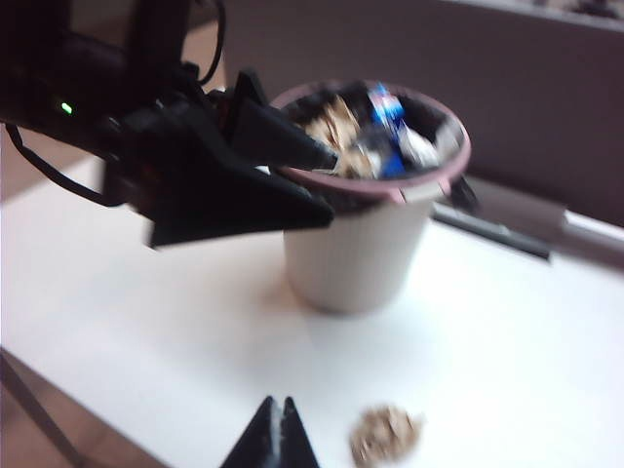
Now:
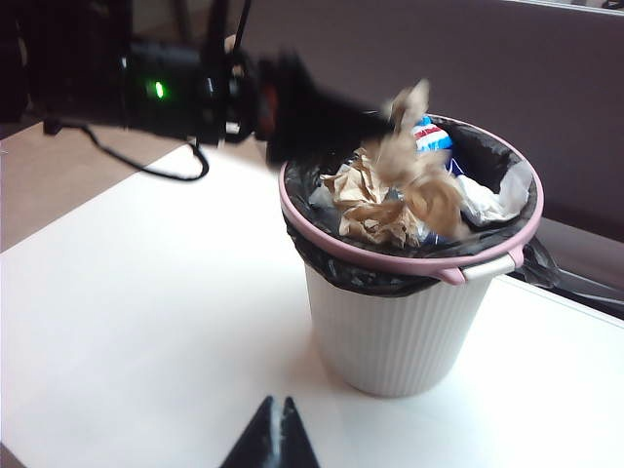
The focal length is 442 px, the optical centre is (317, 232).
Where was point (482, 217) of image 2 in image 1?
[422, 162]
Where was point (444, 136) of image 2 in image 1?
[395, 100]
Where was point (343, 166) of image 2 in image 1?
[312, 118]
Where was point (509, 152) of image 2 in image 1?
[444, 112]
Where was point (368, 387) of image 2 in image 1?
[331, 310]
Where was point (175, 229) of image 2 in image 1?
hidden
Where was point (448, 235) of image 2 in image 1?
[393, 169]
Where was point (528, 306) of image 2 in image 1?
[466, 252]
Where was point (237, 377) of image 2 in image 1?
[220, 306]
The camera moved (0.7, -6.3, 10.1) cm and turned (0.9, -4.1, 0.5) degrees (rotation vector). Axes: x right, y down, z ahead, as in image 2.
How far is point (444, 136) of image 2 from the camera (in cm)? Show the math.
Same point in image 1: (395, 100)
Lens distortion: small
Corrected for the turn = (395, 100) rotated by (-0.9, 4.1, -0.5) degrees = (427, 105)
Shift in y = 105 - 136 = -31 px
Pixels from centre = 105 - 232 = -127 px
Depth = (focal length * move down - pixels from centre * move ahead) / shift = (442 * (-6.3) - (-127) * 10.1) / (-31) = (-2784.6 - (-1282.7)) / (-31) = -1501.9 / (-31) = 48.4 cm
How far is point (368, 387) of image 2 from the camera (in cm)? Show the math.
Same point in image 1: (331, 310)
Lens distortion: small
Corrected for the turn = (331, 310) rotated by (-0.9, 4.1, -0.5) degrees = (364, 317)
Shift in y = 317 - 387 = -70 px
Pixels from centre = 317 - 232 = 85 px
Depth = (focal length * move down - pixels from centre * move ahead) / shift = (442 * (-6.3) - 85 * 10.1) / (-70) = (-2784.6 - 858.5) / (-70) = -3643.1 / (-70) = 52.0 cm
